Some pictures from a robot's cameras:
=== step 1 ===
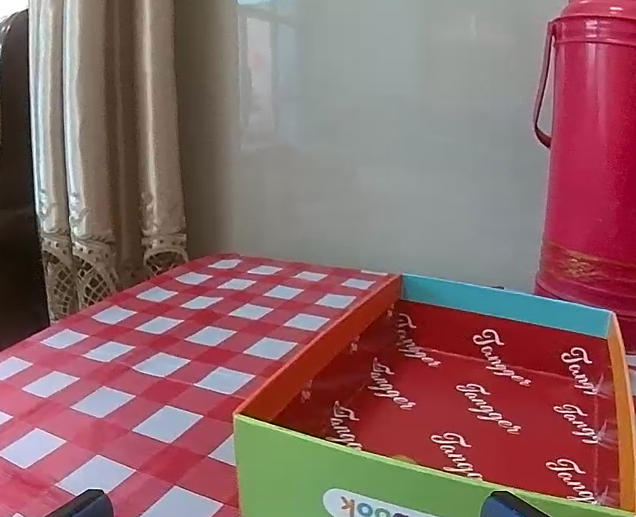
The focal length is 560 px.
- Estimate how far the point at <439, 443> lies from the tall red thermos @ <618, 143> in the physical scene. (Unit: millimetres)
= 286
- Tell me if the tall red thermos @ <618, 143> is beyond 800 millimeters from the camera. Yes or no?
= No
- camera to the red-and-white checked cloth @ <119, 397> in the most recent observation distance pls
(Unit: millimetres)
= 345
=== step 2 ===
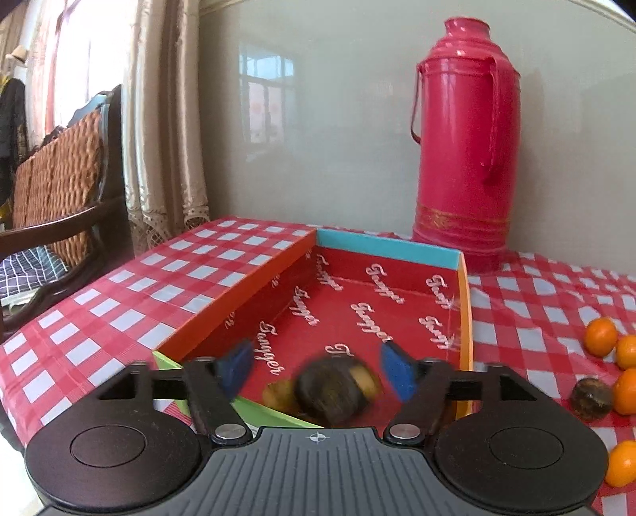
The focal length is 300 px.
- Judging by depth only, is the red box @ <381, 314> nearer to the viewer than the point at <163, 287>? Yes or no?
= Yes
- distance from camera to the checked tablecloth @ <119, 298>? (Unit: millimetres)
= 303
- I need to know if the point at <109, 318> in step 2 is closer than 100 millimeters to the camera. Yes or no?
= No
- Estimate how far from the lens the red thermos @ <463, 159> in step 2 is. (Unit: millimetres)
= 307
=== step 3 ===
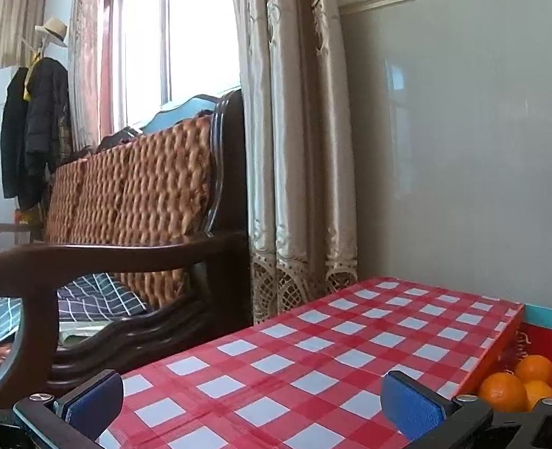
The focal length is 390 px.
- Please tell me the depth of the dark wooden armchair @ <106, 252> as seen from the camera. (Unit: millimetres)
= 599
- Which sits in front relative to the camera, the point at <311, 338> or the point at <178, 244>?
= point at <311, 338>
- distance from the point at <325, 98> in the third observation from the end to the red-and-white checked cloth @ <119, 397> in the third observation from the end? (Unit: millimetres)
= 450
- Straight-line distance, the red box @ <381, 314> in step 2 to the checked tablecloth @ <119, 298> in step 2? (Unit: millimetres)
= 304
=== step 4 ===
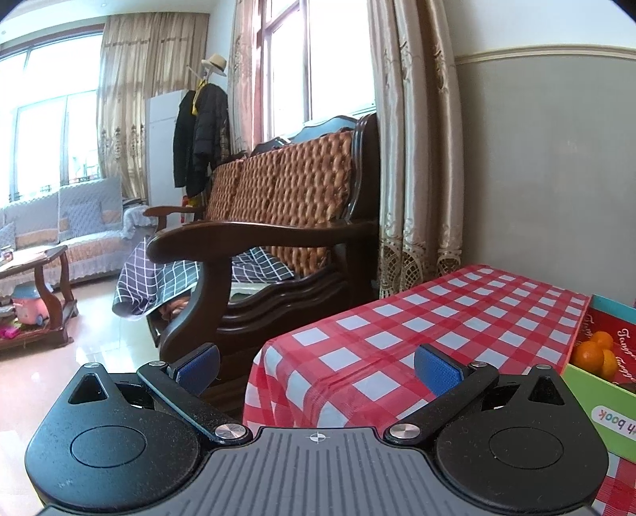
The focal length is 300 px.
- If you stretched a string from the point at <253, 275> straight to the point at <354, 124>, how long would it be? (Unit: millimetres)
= 562
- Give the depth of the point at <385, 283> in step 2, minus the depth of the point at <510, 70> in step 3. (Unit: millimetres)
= -197
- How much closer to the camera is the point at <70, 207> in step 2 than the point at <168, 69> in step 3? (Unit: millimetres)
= 760
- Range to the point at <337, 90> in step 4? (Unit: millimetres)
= 1130
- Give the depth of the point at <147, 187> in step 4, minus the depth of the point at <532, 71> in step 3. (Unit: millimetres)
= 2189
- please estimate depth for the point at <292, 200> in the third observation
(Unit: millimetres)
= 685
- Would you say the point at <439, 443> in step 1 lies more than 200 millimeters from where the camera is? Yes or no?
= Yes
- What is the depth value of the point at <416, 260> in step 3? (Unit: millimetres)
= 681
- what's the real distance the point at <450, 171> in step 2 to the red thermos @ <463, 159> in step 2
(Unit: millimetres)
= 24
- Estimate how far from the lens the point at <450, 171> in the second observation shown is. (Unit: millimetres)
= 325
